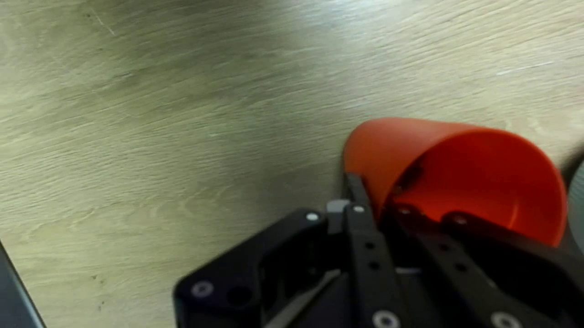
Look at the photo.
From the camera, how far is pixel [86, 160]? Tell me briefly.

Approximately 29.8 centimetres.

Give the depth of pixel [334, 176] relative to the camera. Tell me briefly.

The depth is 29.5 centimetres.

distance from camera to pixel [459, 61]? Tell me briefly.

It's about 26.4 centimetres away.

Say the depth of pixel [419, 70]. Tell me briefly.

The camera is 26.7 centimetres from pixel [419, 70].

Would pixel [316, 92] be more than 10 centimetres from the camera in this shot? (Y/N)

Y.

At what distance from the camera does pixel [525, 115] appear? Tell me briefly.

It's 27.4 centimetres away.

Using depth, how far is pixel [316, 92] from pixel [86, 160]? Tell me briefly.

approx 21.2 centimetres

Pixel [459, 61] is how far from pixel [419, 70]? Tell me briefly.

roughly 3.1 centimetres

